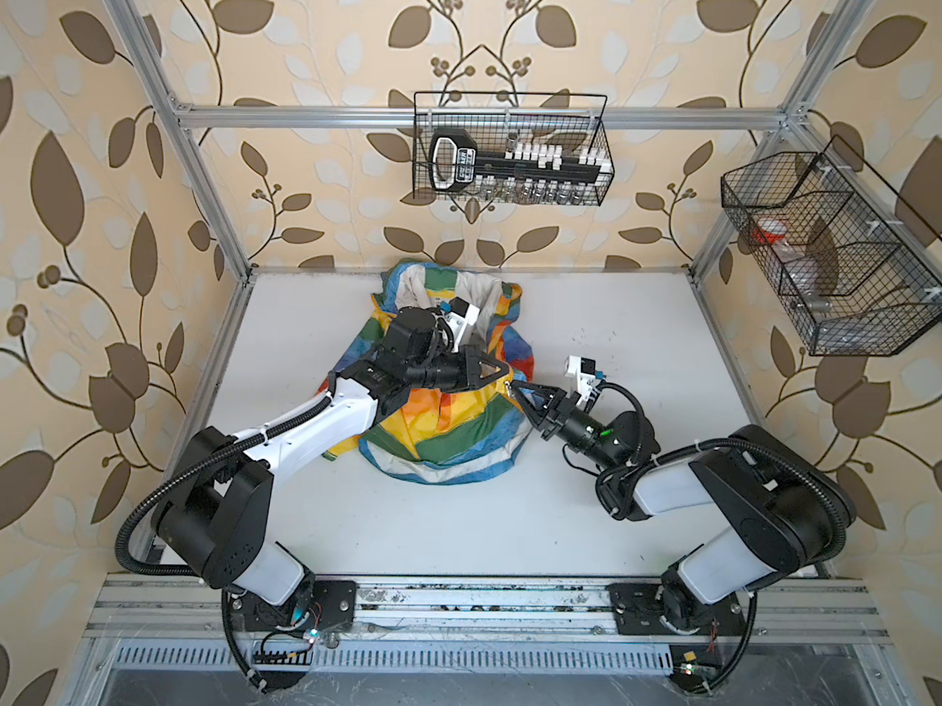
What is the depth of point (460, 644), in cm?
72.3
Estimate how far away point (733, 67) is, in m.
0.87
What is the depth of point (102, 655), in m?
0.72
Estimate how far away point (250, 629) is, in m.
0.73
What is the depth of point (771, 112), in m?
0.93
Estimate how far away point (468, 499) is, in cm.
86.8
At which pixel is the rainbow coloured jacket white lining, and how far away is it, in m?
(478, 434), 0.924 m
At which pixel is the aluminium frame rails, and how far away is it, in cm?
(812, 643), 76.1 cm
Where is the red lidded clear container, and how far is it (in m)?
(772, 230), 0.819 m
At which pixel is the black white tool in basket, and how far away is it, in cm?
(455, 160), 84.4 cm
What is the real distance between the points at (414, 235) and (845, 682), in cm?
110.0
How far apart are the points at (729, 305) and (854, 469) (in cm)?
46.7
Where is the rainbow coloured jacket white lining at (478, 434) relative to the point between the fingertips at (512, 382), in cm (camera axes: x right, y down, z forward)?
-4.7, 11.8, 13.2
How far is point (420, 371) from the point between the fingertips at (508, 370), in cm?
16.7
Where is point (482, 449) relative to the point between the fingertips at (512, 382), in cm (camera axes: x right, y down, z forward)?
-4.1, 14.1, 11.2
